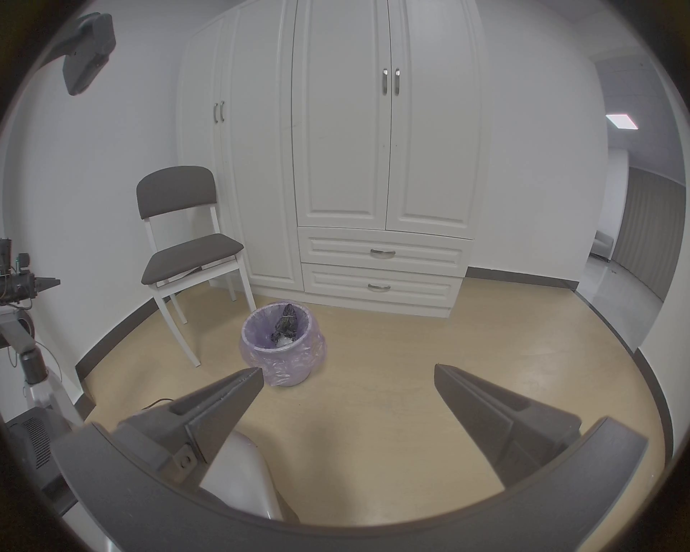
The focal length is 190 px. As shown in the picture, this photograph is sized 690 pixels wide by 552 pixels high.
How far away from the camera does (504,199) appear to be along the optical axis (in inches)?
39.70

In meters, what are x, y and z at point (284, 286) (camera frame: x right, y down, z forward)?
(-0.344, 0.058, 1.029)

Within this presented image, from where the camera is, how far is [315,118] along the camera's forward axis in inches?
23.41

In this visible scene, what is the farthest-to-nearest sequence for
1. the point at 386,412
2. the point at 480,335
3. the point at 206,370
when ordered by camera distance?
the point at 480,335 → the point at 206,370 → the point at 386,412

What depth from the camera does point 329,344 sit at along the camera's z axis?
2.614ft

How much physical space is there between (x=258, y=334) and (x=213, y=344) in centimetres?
38.8

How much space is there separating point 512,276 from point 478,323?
2.650ft

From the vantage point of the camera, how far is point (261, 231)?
88.8cm

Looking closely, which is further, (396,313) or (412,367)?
(396,313)

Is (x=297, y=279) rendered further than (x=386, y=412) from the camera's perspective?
Yes

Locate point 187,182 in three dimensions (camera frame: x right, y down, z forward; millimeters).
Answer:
(-742, -442, 652)

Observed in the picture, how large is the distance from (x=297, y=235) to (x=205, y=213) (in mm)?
611

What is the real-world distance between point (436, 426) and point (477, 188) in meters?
0.87

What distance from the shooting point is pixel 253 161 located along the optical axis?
716 millimetres

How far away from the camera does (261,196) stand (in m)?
0.80

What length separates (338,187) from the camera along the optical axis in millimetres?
720

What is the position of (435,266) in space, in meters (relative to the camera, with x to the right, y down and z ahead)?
(0.407, -0.044, 0.790)

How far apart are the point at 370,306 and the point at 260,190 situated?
79.9cm

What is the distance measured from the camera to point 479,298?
3.559 feet

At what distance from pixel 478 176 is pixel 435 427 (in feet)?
2.98

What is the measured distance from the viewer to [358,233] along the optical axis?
0.79 metres

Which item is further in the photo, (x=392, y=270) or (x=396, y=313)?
(x=396, y=313)

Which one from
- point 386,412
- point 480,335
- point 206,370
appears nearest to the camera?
point 386,412
